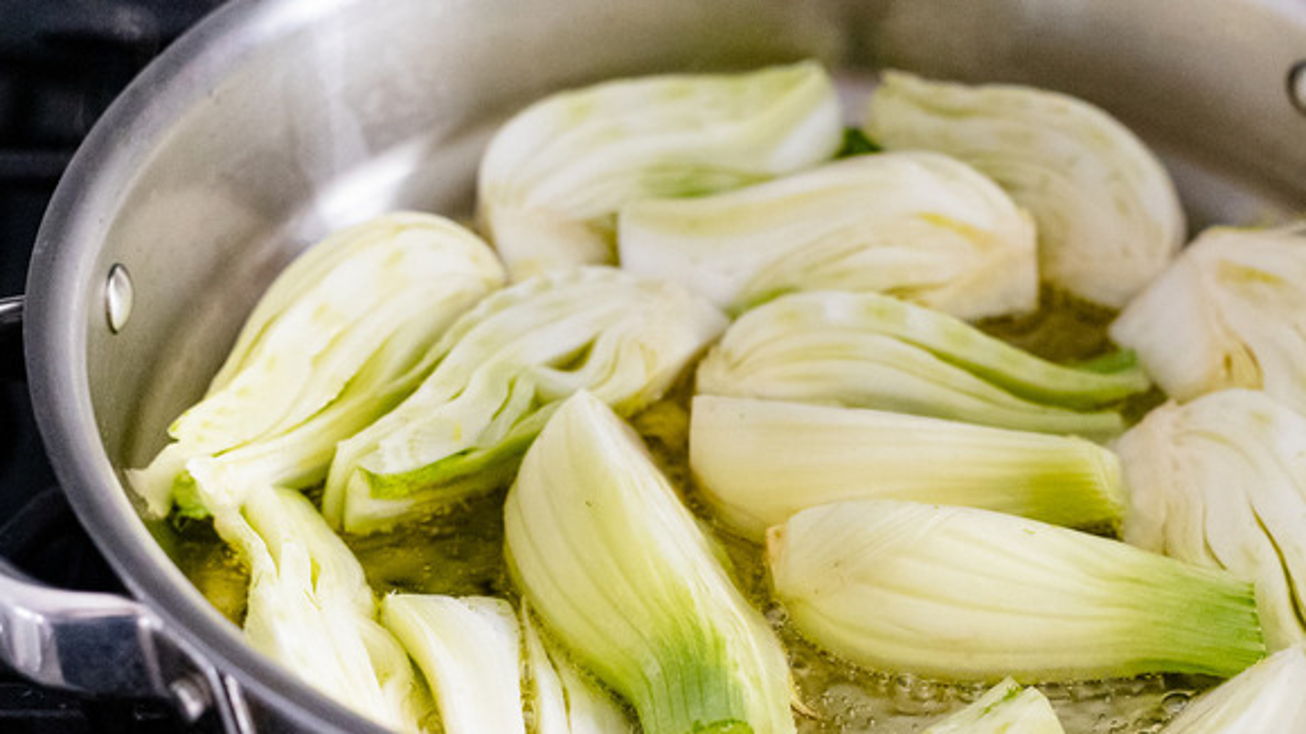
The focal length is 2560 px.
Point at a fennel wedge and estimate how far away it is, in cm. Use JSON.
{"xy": [1000, 595], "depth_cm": 46.8}
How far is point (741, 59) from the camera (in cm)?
59.7
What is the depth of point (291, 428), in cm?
50.7
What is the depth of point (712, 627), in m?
0.460
